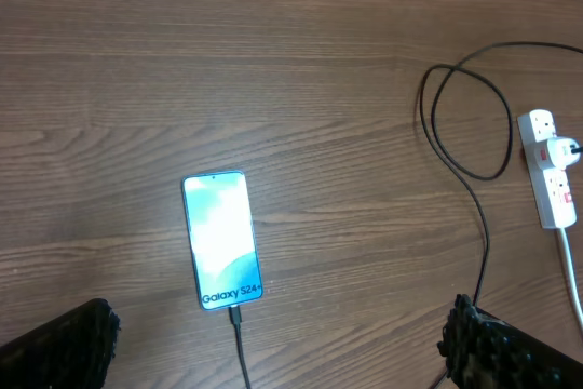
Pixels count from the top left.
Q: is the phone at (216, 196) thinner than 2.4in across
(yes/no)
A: No
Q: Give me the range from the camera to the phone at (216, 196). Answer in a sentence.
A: The phone at (216, 196) appears at a camera distance of 424mm.
